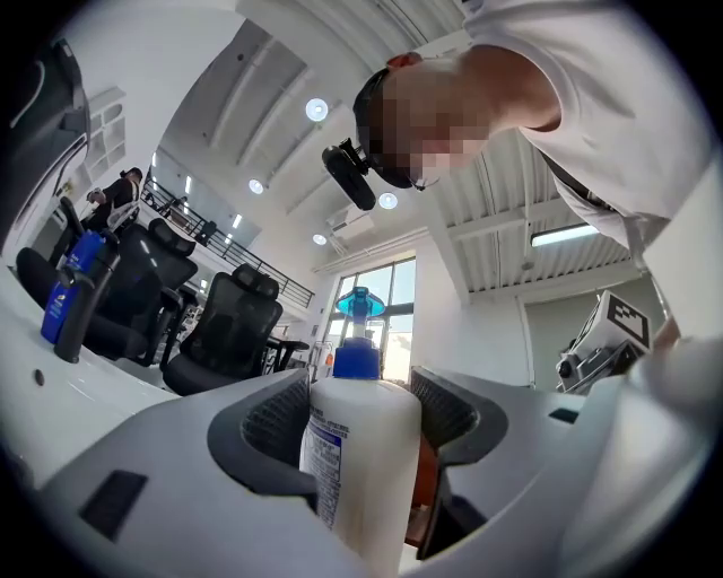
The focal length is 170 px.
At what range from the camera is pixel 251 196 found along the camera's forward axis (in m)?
5.50

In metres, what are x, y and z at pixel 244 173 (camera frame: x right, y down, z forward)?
(-4.473, -4.416, 5.139)

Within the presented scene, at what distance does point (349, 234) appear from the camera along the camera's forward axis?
621.7 centimetres

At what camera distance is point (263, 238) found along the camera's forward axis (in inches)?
236.90

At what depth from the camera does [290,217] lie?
6.98 m

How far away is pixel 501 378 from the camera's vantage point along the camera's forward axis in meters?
2.43

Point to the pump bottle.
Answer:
(359, 452)

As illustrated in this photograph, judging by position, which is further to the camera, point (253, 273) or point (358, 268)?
point (358, 268)

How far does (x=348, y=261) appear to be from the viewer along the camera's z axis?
6.88 m

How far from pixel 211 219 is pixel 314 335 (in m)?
5.77

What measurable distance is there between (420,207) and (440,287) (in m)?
3.00

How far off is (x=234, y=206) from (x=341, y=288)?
17.576 feet

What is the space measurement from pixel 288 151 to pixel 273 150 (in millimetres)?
568

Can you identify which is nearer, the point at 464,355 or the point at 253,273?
the point at 253,273

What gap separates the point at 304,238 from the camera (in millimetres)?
7526

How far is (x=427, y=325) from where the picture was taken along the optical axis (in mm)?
3983

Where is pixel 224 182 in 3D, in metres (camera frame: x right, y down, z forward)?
(-4.896, -3.780, 4.602)

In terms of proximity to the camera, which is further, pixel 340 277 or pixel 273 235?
pixel 340 277
